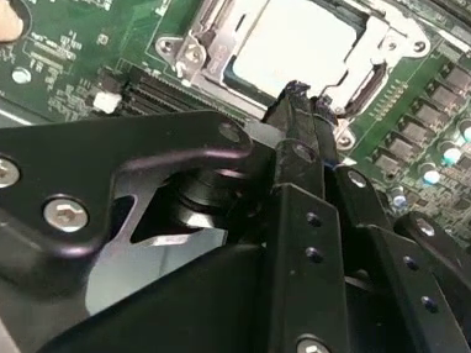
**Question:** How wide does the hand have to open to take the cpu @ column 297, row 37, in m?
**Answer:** 0.043 m

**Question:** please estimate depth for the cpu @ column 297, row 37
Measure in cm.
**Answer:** 20.0 cm

